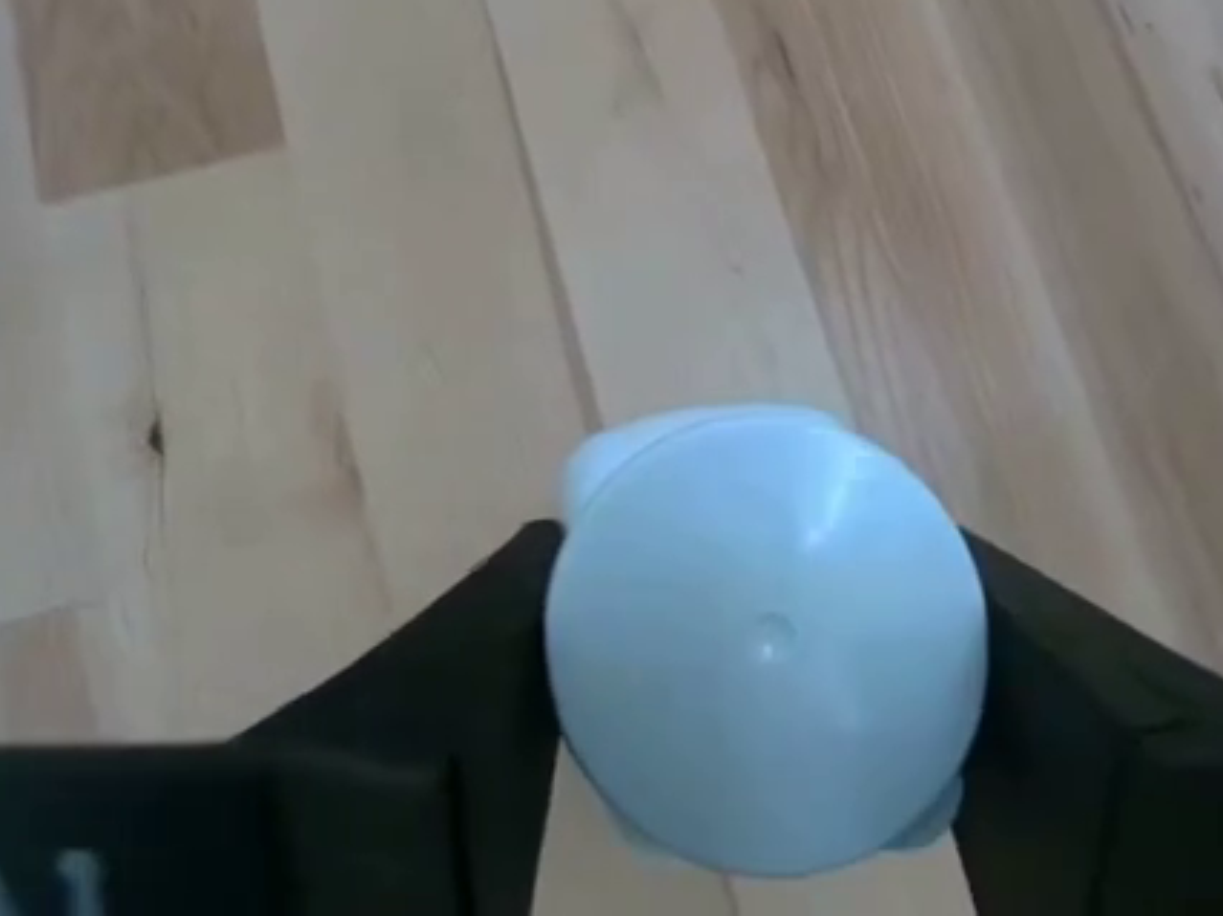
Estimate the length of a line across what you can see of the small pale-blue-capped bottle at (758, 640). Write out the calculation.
True size ≈ 3.8 cm
Edge pixels: (546, 640), (983, 640)
Size in the image = 983 - 546 = 437 px
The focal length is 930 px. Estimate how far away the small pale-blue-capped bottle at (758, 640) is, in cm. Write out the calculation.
Depth = focal length · true size / size in the image = 930 · 3.8 / 437 = 8.1 cm
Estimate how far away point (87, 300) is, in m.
0.167
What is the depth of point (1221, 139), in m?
0.182
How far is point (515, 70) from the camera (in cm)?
18.0
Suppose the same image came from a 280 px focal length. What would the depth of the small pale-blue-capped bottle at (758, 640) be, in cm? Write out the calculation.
Depth = focal length · true size / size in the image = 280 · 3.8 / 437 = 2.4 cm
